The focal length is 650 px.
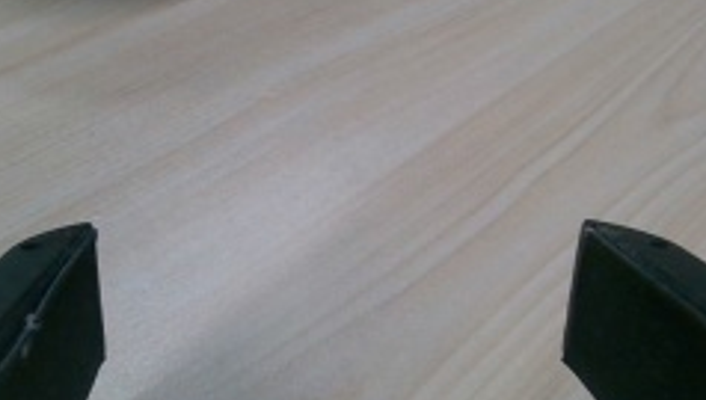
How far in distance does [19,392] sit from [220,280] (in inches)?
3.29

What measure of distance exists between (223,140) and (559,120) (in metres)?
0.10

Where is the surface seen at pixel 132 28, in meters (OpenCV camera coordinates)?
(-0.065, -0.050, 0.183)

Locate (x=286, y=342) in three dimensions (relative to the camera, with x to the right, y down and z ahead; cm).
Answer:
(-1.6, 3.3, 14.7)

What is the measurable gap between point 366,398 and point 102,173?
0.277 ft

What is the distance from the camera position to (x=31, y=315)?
0.07m

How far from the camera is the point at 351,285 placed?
159 mm

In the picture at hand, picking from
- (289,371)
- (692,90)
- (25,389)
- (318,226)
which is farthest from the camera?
(692,90)

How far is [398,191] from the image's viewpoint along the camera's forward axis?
17.7 cm

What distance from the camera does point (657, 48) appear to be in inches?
9.32

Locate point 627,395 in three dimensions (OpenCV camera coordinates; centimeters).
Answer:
(3.6, 2.6, 8.9)

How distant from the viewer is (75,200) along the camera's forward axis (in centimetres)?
15.1

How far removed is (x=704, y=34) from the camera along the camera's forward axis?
0.25 metres

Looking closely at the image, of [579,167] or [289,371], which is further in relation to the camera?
[579,167]

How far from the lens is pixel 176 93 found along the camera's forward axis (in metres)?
0.17

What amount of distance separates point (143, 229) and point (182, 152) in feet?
0.08

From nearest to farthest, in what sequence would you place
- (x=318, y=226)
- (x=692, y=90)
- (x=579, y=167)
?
(x=318, y=226), (x=579, y=167), (x=692, y=90)

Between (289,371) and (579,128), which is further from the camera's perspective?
(579,128)

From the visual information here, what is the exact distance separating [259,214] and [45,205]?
0.172ft

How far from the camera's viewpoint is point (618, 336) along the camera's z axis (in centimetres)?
9.0

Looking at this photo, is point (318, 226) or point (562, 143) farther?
point (562, 143)

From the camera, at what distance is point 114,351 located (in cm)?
13.5

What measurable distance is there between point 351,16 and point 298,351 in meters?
0.11
